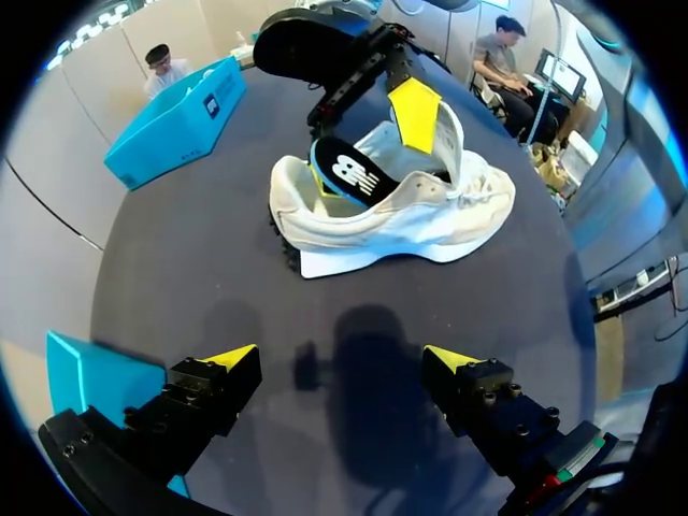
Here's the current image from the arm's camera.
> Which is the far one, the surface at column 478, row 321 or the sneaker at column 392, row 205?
The surface at column 478, row 321 sits farther back.
